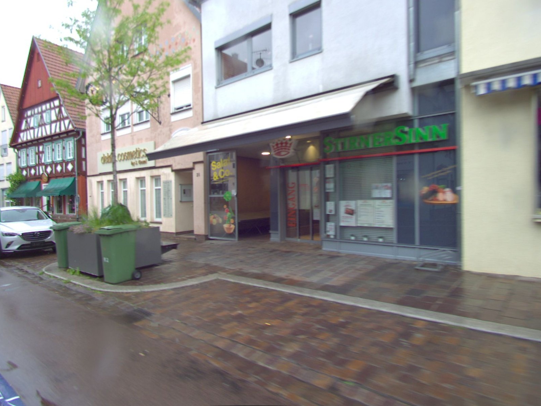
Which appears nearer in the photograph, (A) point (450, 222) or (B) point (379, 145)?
(A) point (450, 222)

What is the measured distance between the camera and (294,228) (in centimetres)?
1135

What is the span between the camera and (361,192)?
8192mm

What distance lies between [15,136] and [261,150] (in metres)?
23.3

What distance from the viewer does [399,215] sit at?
7483 millimetres

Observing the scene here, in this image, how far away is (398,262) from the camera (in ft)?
24.0

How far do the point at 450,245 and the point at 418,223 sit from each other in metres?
0.71

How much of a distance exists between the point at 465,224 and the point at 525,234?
91cm

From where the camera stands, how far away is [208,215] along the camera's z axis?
11697mm

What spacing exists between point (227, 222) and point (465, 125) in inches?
285

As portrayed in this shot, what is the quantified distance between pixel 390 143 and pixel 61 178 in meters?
21.7

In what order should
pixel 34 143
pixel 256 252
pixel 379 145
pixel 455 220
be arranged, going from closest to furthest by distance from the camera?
1. pixel 455 220
2. pixel 379 145
3. pixel 256 252
4. pixel 34 143

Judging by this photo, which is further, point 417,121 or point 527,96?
point 417,121

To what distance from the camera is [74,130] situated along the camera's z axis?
19733mm

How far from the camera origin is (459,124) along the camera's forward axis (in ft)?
20.9

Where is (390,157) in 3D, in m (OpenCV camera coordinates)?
(2.69, -0.99, 7.74)

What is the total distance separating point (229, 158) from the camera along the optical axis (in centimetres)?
1290

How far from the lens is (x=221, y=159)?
1145cm

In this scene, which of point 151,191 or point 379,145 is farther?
point 151,191

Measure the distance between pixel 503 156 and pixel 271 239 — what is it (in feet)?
22.3

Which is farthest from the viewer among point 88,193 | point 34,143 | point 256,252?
point 34,143

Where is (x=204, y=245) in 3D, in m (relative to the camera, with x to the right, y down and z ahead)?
(-2.15, 1.36, 10.90)

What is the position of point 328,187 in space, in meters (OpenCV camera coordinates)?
(1.44, -0.38, 8.54)
